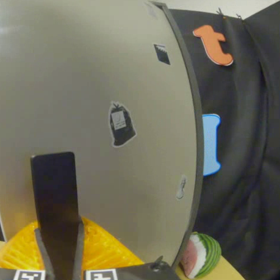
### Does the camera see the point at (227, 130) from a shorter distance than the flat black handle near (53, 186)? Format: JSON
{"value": false}

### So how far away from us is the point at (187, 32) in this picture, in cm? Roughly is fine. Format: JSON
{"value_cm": 86}

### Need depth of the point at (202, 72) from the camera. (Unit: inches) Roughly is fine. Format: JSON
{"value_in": 34}

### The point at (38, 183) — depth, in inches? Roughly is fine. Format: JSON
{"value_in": 4}

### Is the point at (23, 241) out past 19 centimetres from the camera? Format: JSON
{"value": false}

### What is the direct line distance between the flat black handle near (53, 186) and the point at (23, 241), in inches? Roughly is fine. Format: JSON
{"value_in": 2}

